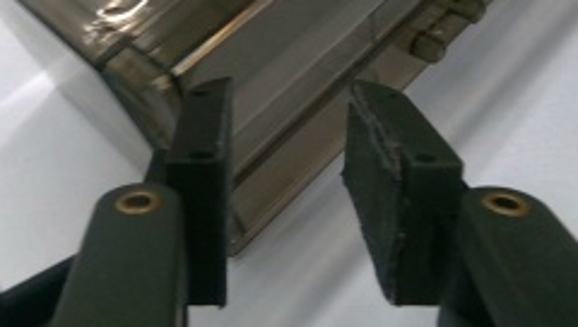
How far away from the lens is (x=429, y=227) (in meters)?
0.085

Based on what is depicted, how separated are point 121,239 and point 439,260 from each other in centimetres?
5.0

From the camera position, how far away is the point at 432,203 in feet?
0.273

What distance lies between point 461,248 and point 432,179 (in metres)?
0.011

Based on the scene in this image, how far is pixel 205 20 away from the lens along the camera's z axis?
0.107 m

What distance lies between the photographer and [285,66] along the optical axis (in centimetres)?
13.2

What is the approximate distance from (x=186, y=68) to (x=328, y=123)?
8.8cm

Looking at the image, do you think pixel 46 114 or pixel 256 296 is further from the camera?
pixel 46 114

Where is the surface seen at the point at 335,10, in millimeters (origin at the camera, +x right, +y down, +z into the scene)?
(12, -40, 136)

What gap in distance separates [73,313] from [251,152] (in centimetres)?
10.2

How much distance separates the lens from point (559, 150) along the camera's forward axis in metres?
0.187

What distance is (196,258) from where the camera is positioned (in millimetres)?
84

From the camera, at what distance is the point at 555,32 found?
0.700 feet

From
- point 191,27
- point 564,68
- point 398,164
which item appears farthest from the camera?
point 564,68

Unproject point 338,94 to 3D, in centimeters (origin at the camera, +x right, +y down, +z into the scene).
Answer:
(1.6, -2.3, 17.5)

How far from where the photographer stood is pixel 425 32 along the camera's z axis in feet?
0.639

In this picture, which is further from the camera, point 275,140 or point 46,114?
point 46,114

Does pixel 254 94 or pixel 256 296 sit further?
pixel 256 296

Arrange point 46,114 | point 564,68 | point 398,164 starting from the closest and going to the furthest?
point 398,164 < point 564,68 < point 46,114

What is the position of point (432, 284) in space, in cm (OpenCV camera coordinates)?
(2.4, 2.0, 9.0)

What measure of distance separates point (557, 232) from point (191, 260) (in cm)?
5.3

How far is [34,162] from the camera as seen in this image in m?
0.223

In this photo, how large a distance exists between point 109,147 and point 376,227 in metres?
0.156
